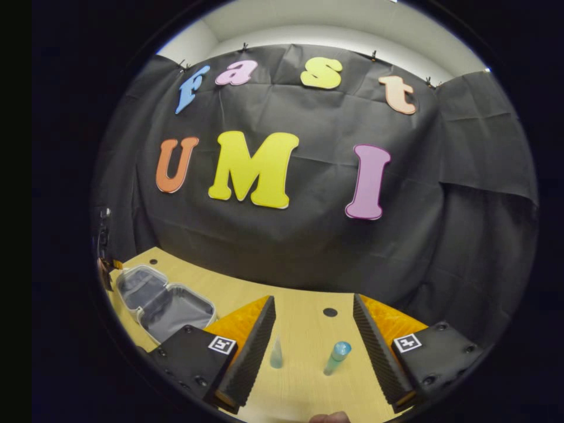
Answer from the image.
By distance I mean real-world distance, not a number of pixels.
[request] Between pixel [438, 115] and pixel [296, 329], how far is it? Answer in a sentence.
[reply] Going straight from pixel [296, 329] to pixel [438, 115] covers 1284 millimetres.
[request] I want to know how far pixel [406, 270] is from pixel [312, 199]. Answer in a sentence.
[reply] The distance separating pixel [406, 270] and pixel [312, 199] is roughly 591 millimetres.
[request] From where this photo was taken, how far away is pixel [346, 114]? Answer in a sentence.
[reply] The photo places pixel [346, 114] at a depth of 694 millimetres.
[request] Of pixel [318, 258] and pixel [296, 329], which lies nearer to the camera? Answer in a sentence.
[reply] When pixel [318, 258] and pixel [296, 329] are compared by distance to the camera, the closer is pixel [296, 329].
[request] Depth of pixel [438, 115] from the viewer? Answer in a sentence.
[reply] Pixel [438, 115] lies at roughly 638 millimetres from the camera.
